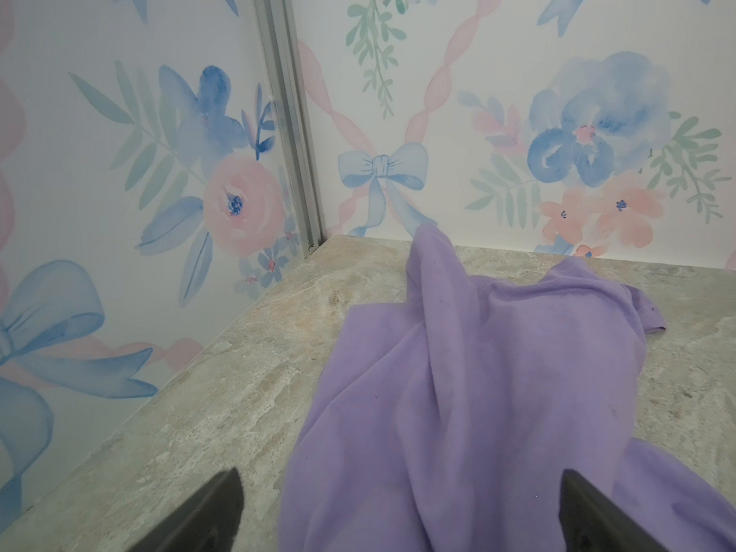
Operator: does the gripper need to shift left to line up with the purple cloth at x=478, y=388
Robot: No
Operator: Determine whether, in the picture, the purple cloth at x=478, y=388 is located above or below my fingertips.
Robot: Above
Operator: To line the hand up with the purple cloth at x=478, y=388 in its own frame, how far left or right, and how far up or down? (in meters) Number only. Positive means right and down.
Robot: 0.057, 0.062
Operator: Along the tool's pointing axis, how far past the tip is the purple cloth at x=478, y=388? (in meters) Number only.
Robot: 0.111
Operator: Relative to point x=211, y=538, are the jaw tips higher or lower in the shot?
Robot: Higher
